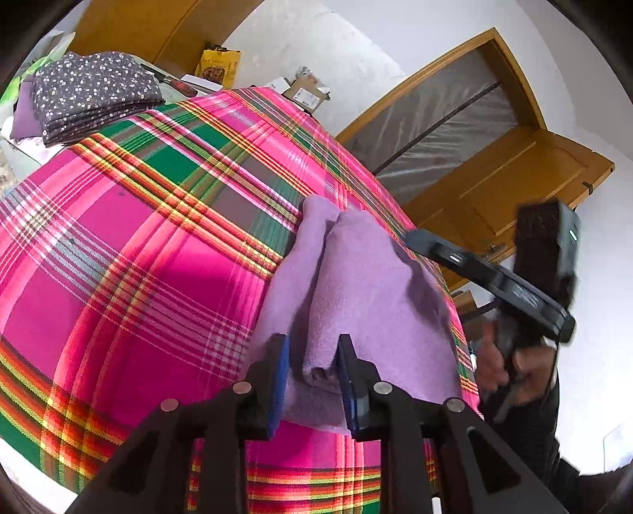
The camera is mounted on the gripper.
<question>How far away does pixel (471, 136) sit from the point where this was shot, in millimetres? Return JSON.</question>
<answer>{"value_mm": 1348}</answer>
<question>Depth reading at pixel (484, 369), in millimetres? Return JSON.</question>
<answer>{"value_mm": 184}</answer>
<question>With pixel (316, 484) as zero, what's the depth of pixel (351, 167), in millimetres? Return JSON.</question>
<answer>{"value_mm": 440}</answer>
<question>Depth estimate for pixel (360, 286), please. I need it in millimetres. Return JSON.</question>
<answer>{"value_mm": 162}</answer>
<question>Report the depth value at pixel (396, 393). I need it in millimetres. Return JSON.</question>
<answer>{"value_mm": 75}</answer>
